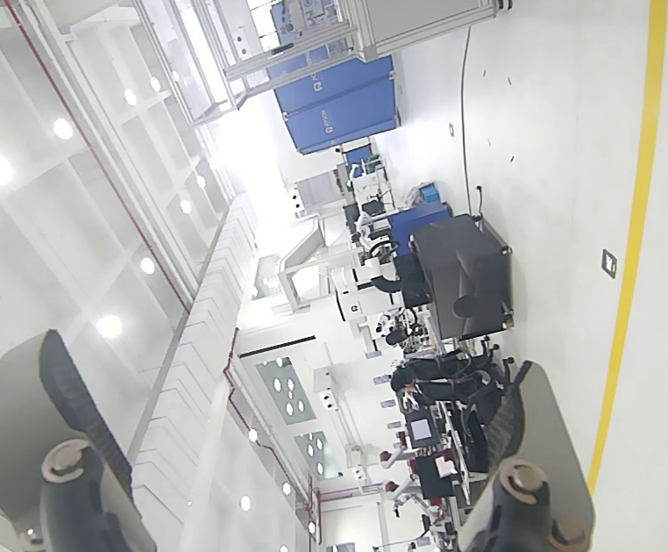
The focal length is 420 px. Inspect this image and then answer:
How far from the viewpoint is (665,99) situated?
1275mm

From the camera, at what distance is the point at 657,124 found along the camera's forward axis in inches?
52.55

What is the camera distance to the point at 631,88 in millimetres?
1431

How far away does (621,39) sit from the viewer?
1427 millimetres

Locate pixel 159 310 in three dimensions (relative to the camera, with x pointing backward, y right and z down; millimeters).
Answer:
(-6047, -2574, 488)

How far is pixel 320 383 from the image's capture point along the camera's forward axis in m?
6.665

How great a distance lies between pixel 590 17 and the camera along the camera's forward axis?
1.564m

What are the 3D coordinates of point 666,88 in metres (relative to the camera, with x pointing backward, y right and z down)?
(-1.265, 0.933, -0.526)

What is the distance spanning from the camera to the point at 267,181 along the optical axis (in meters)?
8.049

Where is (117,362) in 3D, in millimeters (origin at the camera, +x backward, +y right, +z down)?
(-5060, -2770, 1081)

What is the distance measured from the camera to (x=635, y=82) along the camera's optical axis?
4.629ft

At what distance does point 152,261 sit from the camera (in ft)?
19.814
